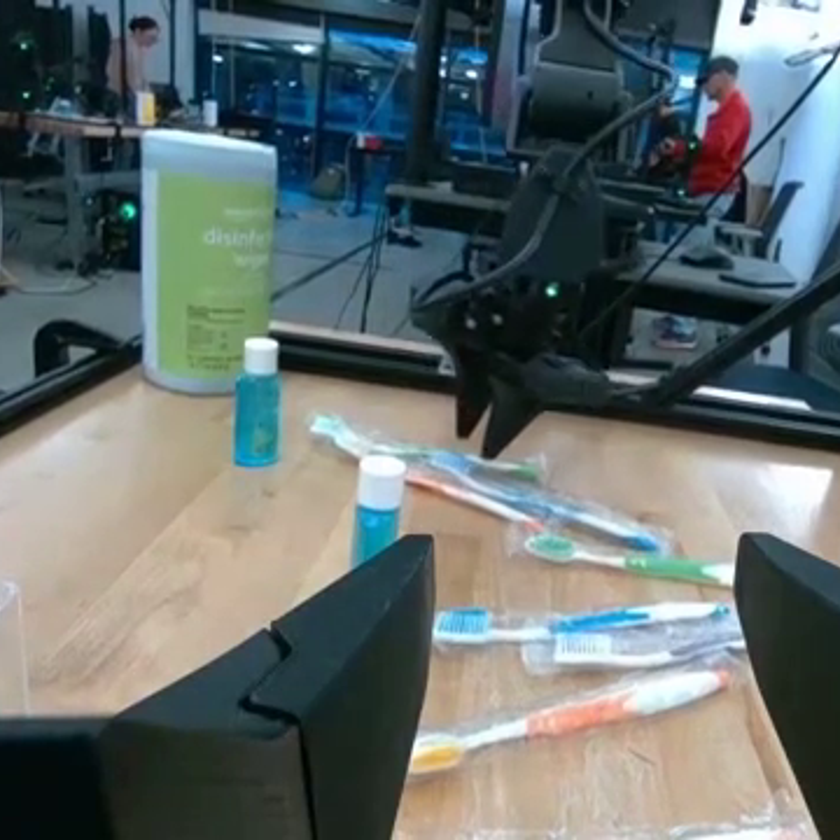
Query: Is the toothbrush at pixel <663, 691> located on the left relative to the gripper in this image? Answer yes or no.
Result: no
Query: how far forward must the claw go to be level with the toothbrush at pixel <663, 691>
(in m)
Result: 0.207
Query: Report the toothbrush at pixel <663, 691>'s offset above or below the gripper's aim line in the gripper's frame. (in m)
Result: down: 0.192
